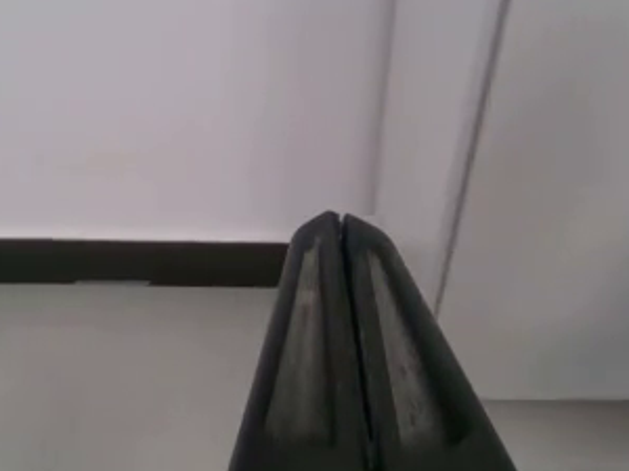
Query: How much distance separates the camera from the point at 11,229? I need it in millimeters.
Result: 696 millimeters
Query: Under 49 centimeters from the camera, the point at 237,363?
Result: no
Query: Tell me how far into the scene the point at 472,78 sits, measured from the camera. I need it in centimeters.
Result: 35.3 centimeters
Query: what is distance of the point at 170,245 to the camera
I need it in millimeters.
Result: 717 millimeters
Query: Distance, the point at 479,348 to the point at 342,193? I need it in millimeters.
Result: 256 millimeters
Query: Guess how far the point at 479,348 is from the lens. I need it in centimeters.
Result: 48.8 centimeters
